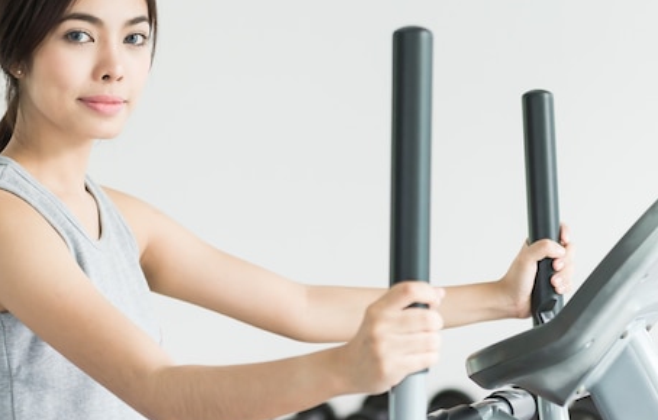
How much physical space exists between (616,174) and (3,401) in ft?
9.80

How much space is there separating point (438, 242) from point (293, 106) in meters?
0.75

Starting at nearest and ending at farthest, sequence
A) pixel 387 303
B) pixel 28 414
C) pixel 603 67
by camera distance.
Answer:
pixel 387 303 → pixel 28 414 → pixel 603 67

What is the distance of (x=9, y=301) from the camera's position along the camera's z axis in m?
1.33

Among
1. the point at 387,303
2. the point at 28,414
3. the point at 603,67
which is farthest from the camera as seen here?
the point at 603,67

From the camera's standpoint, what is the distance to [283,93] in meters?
4.24

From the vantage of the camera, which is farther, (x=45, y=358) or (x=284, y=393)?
(x=45, y=358)

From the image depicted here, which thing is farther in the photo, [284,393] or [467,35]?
[467,35]

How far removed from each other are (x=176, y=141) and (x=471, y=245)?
3.93 feet

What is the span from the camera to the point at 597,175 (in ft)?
13.2

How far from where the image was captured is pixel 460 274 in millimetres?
4142

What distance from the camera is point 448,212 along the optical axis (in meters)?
4.14

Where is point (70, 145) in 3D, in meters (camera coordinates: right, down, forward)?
(-0.37, -0.09, 1.58)

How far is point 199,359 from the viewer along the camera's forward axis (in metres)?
4.32

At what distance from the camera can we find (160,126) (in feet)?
14.1

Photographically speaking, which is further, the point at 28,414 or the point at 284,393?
the point at 28,414

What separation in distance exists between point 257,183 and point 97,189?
2.58 meters

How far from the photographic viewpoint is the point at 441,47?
4150mm

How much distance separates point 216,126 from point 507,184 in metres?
1.12

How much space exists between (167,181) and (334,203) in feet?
2.15

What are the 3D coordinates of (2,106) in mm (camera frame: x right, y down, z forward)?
(-1286, -408, 4369)

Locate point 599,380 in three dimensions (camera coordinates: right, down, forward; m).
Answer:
(0.26, 0.16, 1.07)

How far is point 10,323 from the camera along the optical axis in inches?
56.0
